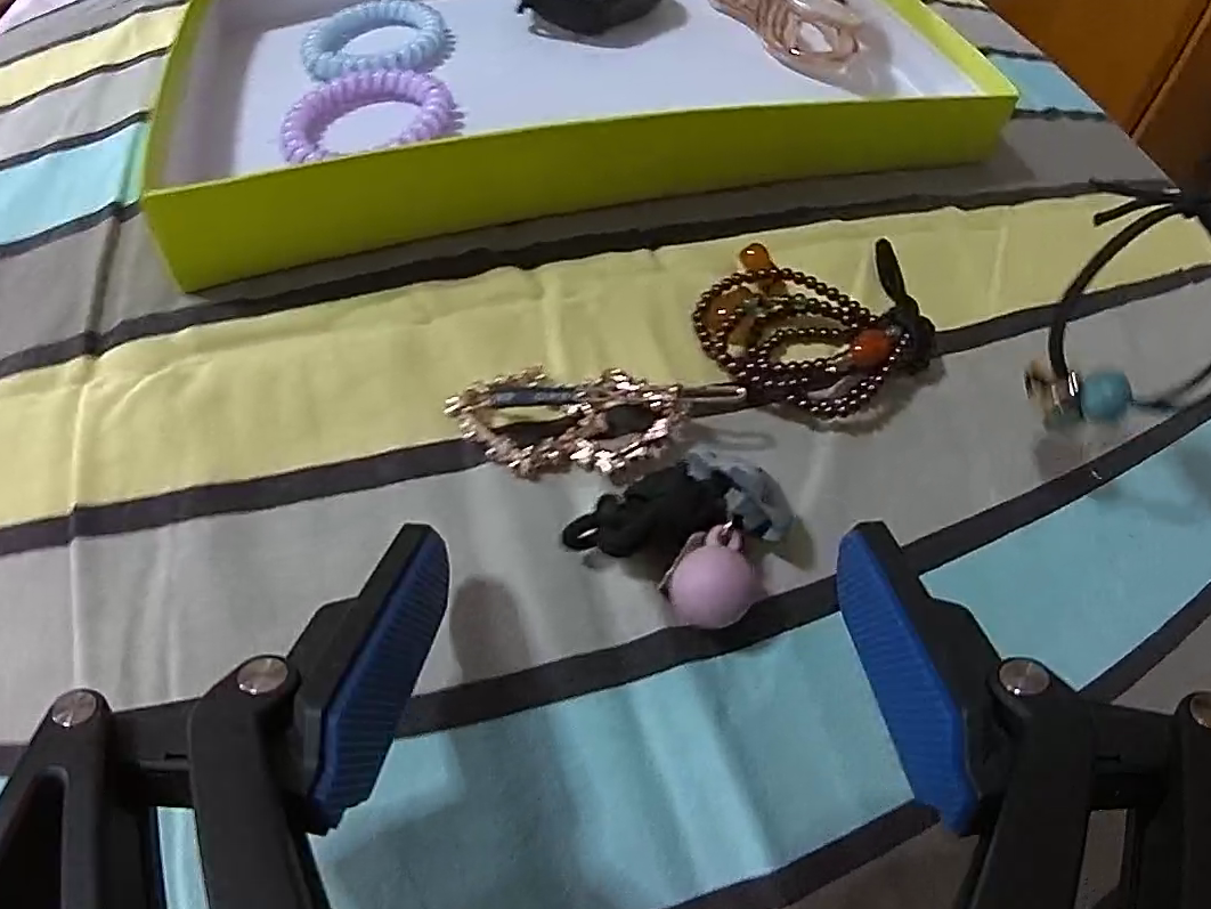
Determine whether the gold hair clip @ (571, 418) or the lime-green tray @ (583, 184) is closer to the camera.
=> the gold hair clip
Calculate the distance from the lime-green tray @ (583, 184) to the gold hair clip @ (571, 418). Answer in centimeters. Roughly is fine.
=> 6 cm
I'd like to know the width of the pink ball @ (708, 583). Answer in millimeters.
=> 17 mm
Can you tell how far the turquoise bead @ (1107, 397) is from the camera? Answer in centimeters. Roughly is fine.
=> 14 cm
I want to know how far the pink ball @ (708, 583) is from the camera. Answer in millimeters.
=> 118 mm
